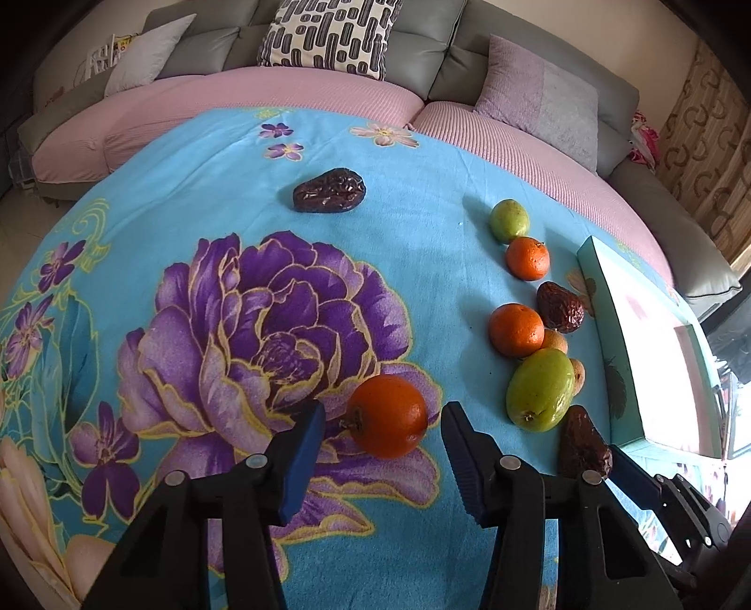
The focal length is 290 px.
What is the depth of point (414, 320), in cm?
16.2
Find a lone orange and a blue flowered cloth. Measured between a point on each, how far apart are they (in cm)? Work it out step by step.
Lone orange: pixel (388, 415), depth ~ 10.6 cm
Blue flowered cloth: pixel (423, 225), depth ~ 21.6 cm
Difference in the image plane ~ 12.0 cm
Depth difference = 21.6 - 10.6 = 11.0 cm
Total distance = sqrt(difference in the image plane**2 + depth difference**2) = sqrt(12.0**2 + 11.0**2) = 16.3 cm
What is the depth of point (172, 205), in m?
0.165
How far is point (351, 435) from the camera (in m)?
0.117
